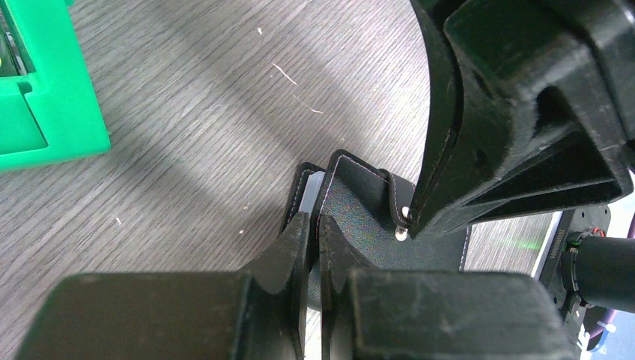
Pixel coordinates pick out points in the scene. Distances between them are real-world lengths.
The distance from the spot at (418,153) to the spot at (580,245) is 7.9 in.
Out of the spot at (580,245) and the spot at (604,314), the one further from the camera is the spot at (604,314).
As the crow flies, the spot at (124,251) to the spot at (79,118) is 2.4 in.
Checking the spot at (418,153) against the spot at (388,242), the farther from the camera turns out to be the spot at (418,153).
